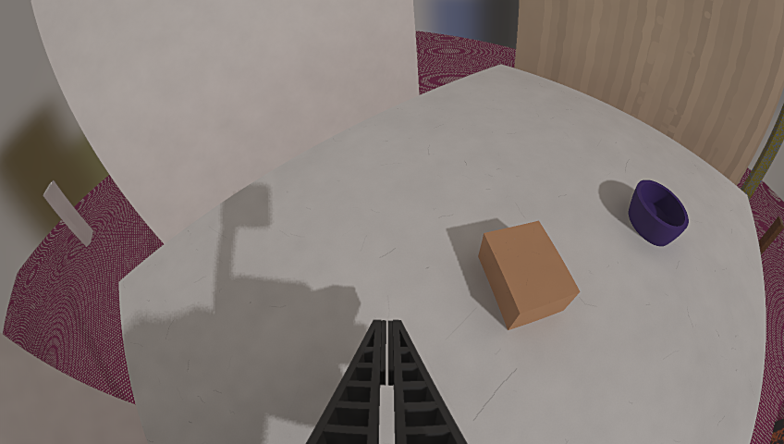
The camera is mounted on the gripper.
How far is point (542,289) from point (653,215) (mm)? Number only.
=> 139
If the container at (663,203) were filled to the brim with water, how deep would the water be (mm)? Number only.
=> 20
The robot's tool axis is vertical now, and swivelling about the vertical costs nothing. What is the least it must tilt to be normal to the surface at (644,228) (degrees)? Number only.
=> 78
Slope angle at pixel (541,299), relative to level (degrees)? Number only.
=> 0
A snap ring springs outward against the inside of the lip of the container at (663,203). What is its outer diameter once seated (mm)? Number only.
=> 55
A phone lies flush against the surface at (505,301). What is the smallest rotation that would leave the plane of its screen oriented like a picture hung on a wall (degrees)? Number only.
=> 0
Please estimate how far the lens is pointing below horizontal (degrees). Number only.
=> 48
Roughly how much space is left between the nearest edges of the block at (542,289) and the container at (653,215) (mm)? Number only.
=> 111
